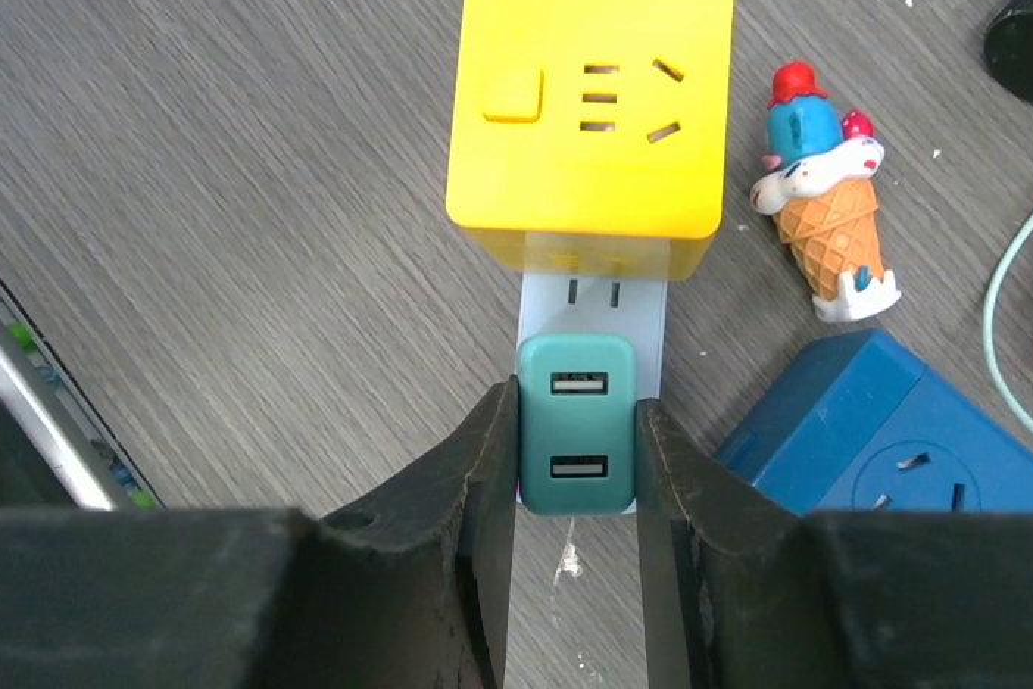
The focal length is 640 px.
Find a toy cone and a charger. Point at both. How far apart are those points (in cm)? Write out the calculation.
Toy cone: pixel (826, 225), depth ≈ 18.7 cm
Charger: pixel (574, 365), depth ≈ 13.7 cm
Offset in the image plane ≈ 8.3 cm
Depth offset = 18.7 − 13.7 = 5.0 cm
Straight-line distance = √(offset in the image plane² + depth offset²) = √(8.3² + 5.0²) = 9.7 cm
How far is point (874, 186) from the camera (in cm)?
22.0
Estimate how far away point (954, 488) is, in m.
0.15
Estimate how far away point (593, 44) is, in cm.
13.6
